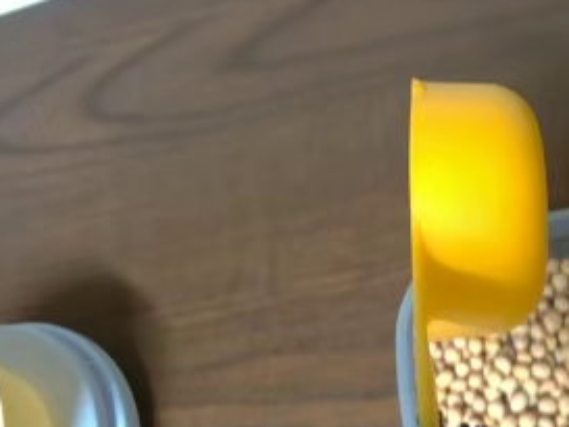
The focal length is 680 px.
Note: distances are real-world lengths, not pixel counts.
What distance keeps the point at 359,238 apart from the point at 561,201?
0.346 feet

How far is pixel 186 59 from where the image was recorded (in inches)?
18.22

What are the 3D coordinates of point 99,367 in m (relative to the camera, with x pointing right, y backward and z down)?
(-0.091, -0.362, 0.079)

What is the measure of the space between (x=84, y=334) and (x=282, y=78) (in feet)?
0.61

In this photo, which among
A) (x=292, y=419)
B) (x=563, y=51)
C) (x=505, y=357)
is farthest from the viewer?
(x=563, y=51)

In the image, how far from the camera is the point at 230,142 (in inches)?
16.49

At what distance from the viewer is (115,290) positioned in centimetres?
40.8

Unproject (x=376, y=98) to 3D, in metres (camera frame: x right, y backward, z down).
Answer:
(0.053, -0.389, -0.065)

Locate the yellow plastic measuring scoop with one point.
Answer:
(476, 205)

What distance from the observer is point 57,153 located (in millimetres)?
474

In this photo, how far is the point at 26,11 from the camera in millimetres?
549

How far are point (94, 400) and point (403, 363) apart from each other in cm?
16.9

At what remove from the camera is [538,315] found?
0.24m

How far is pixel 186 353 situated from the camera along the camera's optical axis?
0.37 meters

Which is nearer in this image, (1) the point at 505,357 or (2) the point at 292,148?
(1) the point at 505,357

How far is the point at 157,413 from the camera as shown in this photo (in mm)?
363

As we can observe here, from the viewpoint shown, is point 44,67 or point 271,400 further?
point 44,67

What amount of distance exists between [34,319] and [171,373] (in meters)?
0.10
